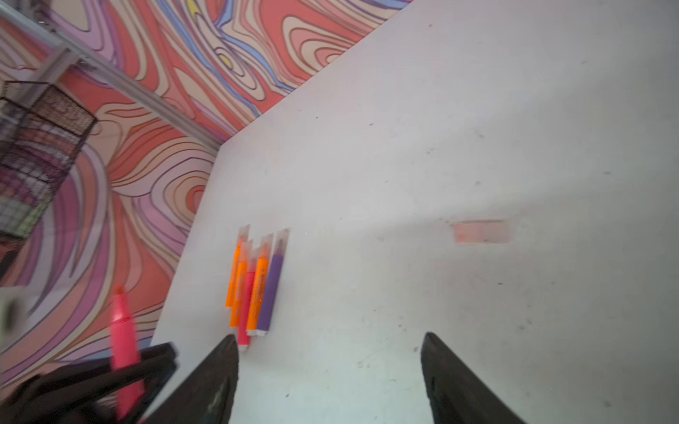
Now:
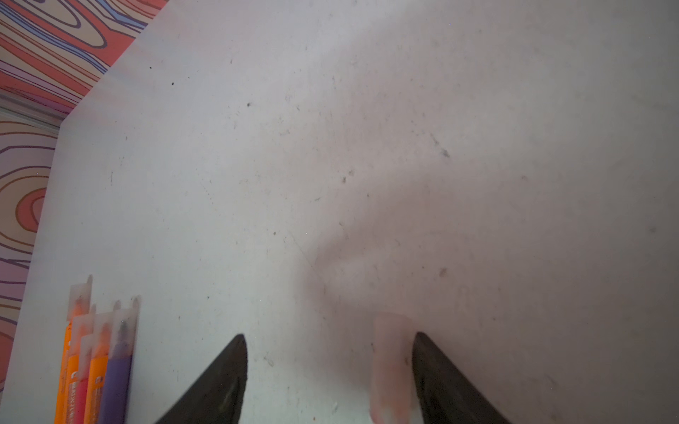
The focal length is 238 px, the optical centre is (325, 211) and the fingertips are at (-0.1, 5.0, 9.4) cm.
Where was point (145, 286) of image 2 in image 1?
[292, 223]
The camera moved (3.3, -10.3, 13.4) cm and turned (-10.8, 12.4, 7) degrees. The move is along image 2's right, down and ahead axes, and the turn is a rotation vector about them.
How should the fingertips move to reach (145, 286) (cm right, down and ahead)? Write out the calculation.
Match in image 1: (292, 223)
Lens distortion: small
Without the rotation = (292, 223) rotated by (10.8, -12.4, -7) degrees = (236, 185)
Disparity in y = 185 - 286 = -101 px
Pixels from centre = 185 - 211 = -26 px
Depth = (focal length × move down - pixels from centre × move ahead) / disparity = (238 × (-10.3) - (-26) × 13.4) / (-101) = (-2451.4 - (-348.4)) / (-101) = -2103 / (-101) = 20.8 cm
Right of the camera ≈ -15.8 cm
Down from the camera ≈ 6.2 cm
From the fingertips = (right, down, depth) - fingertips = (-15.8, 6.2, 20.8) - (-0.1, 5.0, 9.4) = (-15.7, 1.2, 11.4) cm
Would closing now pinch that exact spot? no
